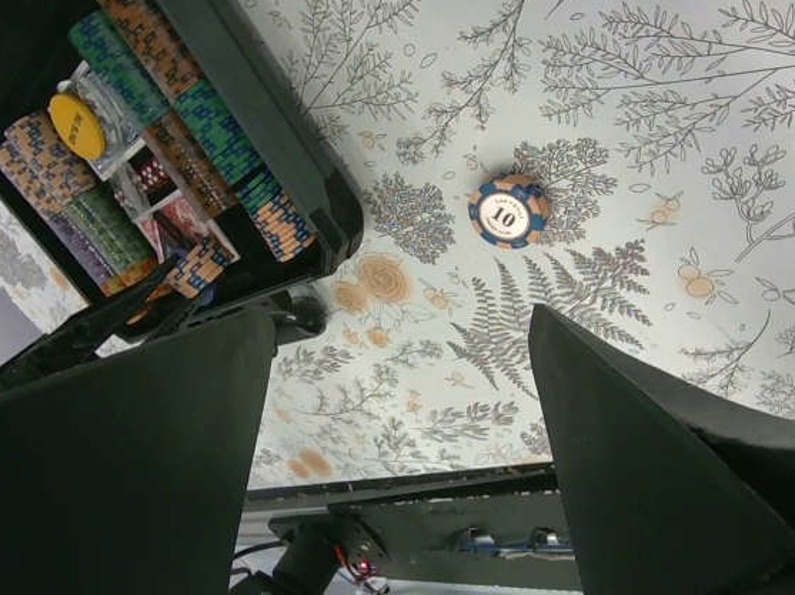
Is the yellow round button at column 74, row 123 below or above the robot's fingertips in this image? above
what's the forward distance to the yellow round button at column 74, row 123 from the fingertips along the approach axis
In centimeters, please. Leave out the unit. 23.7
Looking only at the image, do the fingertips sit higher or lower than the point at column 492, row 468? higher
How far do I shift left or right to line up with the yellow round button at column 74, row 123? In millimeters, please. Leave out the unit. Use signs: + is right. -226
